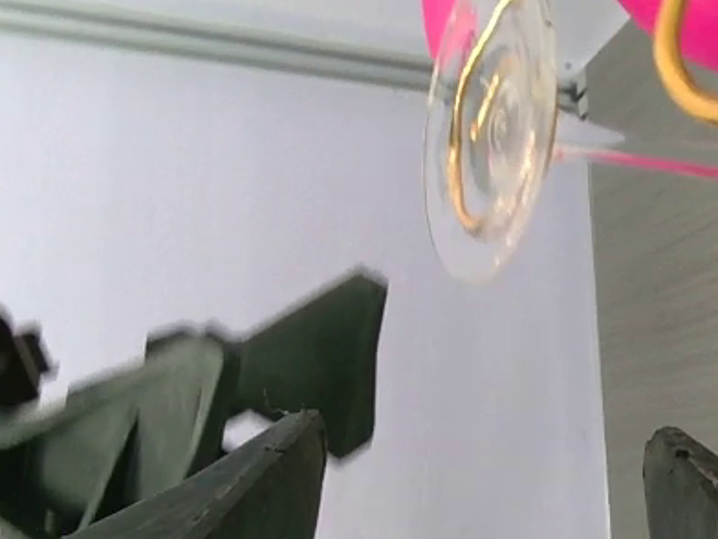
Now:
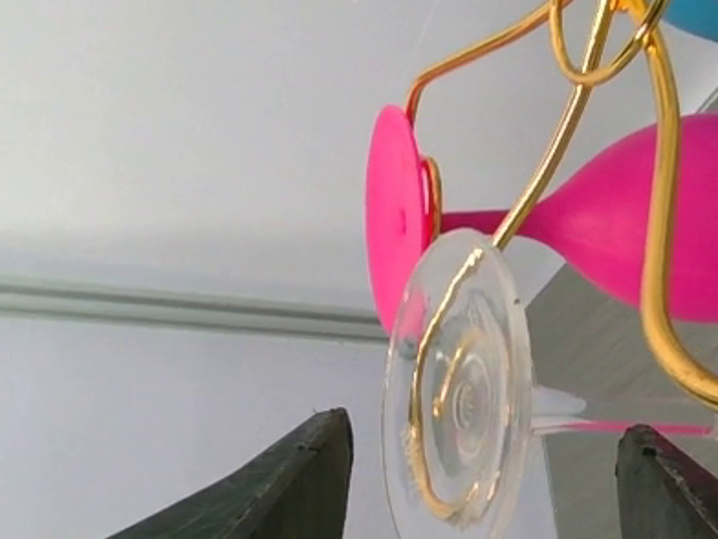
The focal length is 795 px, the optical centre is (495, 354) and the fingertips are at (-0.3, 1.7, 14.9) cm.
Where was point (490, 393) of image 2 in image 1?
[520, 117]
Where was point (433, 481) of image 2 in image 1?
[465, 195]
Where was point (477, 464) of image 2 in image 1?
[503, 181]
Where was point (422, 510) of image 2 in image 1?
[453, 220]
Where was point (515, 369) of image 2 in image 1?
[542, 95]
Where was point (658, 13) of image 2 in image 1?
out of view
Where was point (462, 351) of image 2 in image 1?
[500, 77]
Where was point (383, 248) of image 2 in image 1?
out of view
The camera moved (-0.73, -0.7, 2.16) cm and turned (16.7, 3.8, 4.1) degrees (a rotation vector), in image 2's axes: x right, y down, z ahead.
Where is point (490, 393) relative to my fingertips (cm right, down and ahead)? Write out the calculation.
In image 1: (520, 117)
Lens distortion: small
Without the rotation = (520, 117) rotated by (-16.7, -3.8, -4.1) degrees = (459, 356)
Disparity in y = 356 - 393 = -37 px
Pixels from centre = 356 - 354 = 2 px
Depth = (focal length × move down - pixels from centre × move ahead) / disparity = (795 × (-0.7) - 2 × 2.16) / (-37) = (-556.5 - 4.32) / (-37) = -560.82 / (-37) = 15.2 cm
Right of the camera = (x - centre x) × depth / focal length = (490 - 495) × 15.2 / 795 = -0.1 cm
Down from the camera = (y - centre y) × depth / focal length = (393 - 354) × 15.2 / 795 = 0.7 cm
From the fingertips = (right, down, depth) - fingertips = (-0.1, 0.7, 15.2) - (-0.3, 1.7, 14.9) = (0.2, -1.0, 0.3) cm
Between the fingers? maybe
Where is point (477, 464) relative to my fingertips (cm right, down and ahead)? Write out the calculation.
In image 1: (503, 181)
Lens distortion: small
Without the rotation = (503, 181) rotated by (-16.7, -3.8, -4.1) degrees = (446, 417)
Disparity in y = 417 - 464 = -47 px
Pixels from centre = 417 - 354 = 63 px
Depth = (focal length × move down - pixels from centre × move ahead) / disparity = (795 × (-0.7) - 63 × 2.16) / (-47) = (-556.5 - 136.08) / (-47) = -692.58 / (-47) = 14.7 cm
Right of the camera = (x - centre x) × depth / focal length = (477 - 495) × 14.7 / 795 = -0.3 cm
Down from the camera = (y - centre y) × depth / focal length = (464 - 354) × 14.7 / 795 = 2.0 cm
From the fingertips = (right, down, depth) - fingertips = (-0.3, 2.0, 14.7) - (-0.3, 1.7, 14.9) = (0.0, 0.3, -0.2) cm
Between the fingers? yes
